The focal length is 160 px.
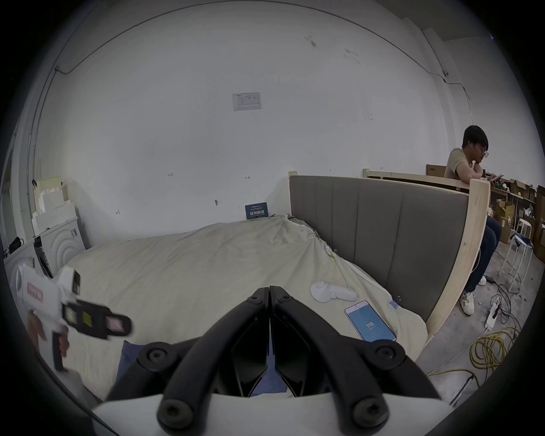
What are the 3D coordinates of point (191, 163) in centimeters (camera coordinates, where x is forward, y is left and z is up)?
(109.3, 62.3, 42.4)

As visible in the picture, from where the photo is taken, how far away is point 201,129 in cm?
104.3

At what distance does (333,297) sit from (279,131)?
1.215m

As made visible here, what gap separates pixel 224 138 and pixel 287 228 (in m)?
0.825

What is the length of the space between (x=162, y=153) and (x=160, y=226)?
0.594m

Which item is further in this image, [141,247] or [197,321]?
[141,247]

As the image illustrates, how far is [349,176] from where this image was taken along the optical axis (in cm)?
141.9

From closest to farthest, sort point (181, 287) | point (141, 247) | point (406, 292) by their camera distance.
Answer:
1. point (406, 292)
2. point (181, 287)
3. point (141, 247)

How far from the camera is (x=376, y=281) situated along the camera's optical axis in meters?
0.368

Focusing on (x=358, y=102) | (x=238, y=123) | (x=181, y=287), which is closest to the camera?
(x=181, y=287)

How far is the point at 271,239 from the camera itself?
80.8cm

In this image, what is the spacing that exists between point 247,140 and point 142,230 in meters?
1.165

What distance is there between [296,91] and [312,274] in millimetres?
1418

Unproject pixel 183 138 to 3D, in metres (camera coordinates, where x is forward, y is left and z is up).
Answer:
(1.028, 0.686, 0.613)

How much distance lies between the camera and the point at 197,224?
47.88 inches

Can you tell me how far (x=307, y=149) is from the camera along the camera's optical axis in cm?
126.9

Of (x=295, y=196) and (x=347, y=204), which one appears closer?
(x=347, y=204)

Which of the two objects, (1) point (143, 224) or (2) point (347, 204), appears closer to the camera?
(2) point (347, 204)

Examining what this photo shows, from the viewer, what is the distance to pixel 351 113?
1.258 metres

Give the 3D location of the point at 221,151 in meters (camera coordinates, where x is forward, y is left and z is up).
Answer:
(1.124, 0.392, 0.513)

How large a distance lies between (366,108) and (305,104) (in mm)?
747

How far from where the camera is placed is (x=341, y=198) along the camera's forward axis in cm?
55.2

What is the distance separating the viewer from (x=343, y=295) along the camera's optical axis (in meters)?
0.385
